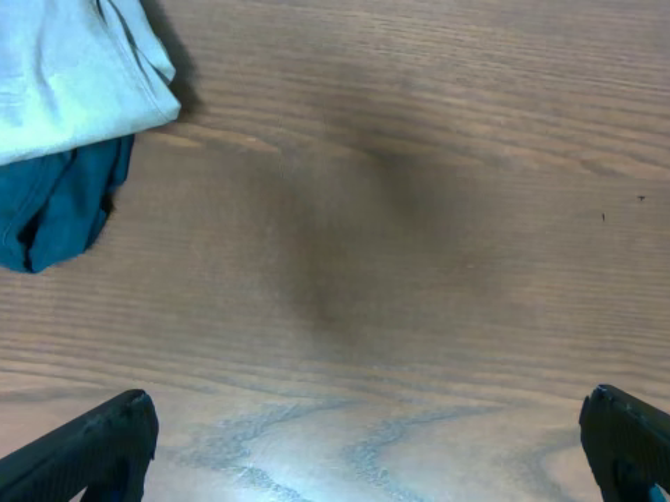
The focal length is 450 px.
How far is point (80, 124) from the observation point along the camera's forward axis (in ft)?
1.003

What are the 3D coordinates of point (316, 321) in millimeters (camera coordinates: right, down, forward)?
(-12, 49, 320)

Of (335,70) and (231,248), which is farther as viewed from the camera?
(335,70)

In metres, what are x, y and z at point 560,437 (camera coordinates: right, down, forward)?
(0.153, 0.127, 0.294)

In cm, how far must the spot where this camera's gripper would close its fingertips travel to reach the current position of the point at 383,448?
22.4

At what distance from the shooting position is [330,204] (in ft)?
1.128

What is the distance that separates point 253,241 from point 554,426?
24.7cm

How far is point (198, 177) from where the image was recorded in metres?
0.352

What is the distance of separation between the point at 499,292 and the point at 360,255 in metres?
0.104

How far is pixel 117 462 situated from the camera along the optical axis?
8.5cm

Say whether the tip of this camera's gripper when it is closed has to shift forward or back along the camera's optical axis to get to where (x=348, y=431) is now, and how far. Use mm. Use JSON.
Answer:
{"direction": "forward", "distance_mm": 204}

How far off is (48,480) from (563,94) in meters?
0.415

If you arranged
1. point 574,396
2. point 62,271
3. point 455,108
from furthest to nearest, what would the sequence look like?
point 455,108 → point 62,271 → point 574,396

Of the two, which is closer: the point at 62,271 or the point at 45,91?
the point at 45,91

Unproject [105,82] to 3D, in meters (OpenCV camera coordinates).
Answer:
(-0.148, -0.109, 0.305)

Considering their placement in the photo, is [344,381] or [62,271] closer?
[344,381]

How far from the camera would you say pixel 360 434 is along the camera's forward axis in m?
0.299

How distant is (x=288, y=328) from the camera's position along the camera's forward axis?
1.045 feet

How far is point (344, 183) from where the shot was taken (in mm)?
348

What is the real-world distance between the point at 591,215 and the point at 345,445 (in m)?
0.251

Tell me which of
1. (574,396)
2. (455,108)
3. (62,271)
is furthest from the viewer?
(455,108)

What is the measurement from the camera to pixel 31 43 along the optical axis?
1.028ft

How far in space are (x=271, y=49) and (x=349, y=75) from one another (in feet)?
0.228

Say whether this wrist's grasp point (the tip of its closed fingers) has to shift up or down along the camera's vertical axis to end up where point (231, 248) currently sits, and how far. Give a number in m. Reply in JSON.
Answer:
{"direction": "up", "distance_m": 0.035}

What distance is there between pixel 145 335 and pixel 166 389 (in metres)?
0.040

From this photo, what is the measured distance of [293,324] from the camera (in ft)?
1.048

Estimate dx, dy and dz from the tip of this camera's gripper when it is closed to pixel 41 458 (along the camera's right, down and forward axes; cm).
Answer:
(-4.9, -0.4, -2.7)
